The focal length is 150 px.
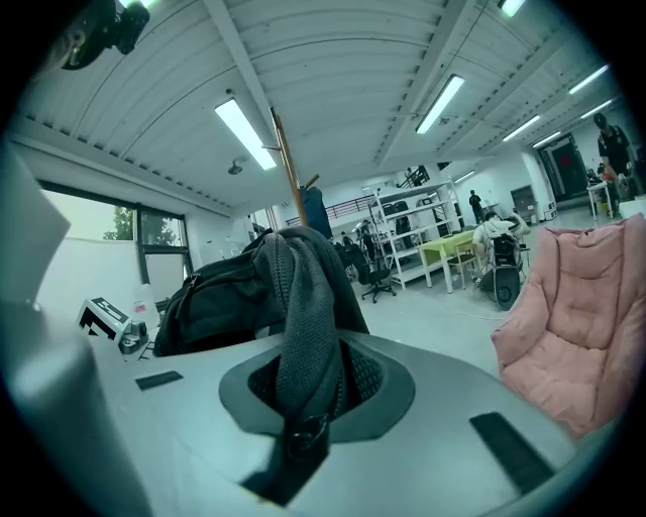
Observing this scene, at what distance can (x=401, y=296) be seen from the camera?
2.371 m

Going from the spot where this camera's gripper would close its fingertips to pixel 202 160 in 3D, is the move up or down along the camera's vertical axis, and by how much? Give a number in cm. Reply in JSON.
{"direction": "up", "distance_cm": 141.5}

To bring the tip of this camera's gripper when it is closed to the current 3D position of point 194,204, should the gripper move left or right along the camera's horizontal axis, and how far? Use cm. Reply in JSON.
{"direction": "left", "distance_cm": 231.7}

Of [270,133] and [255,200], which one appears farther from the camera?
[255,200]

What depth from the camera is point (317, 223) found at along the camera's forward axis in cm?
44.9

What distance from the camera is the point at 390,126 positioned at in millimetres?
2009

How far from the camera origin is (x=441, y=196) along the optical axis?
311.7 centimetres

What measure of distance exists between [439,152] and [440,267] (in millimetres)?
2977

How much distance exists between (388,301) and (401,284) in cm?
71.6

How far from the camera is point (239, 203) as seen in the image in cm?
327.2

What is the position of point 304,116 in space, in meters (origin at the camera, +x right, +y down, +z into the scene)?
(-0.225, -1.803, 1.548)

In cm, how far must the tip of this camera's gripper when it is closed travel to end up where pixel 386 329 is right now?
192.9

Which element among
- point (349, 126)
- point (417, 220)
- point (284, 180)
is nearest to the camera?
point (349, 126)

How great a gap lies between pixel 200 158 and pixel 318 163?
80.52 inches

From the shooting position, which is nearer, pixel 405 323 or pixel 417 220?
pixel 405 323

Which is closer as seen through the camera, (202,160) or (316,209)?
(316,209)

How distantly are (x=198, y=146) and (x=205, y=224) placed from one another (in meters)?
1.520

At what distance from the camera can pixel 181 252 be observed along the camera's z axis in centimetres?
206.0

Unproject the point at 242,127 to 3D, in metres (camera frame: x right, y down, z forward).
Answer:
(-0.776, -1.267, 1.131)

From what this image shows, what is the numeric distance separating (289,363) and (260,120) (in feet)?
7.273

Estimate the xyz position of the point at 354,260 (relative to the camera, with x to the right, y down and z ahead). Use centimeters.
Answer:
(62.9, 6.7, 286.3)

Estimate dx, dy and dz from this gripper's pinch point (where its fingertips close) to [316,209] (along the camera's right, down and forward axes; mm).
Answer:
(-9, -195, 341)

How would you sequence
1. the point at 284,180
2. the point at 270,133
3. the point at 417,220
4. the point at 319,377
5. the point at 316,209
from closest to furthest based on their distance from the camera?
the point at 319,377, the point at 316,209, the point at 270,133, the point at 284,180, the point at 417,220

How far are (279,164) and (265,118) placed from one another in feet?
3.759

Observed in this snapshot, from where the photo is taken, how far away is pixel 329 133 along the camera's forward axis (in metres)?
1.986

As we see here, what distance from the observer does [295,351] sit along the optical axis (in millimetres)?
75

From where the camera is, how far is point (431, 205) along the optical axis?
105.80 inches
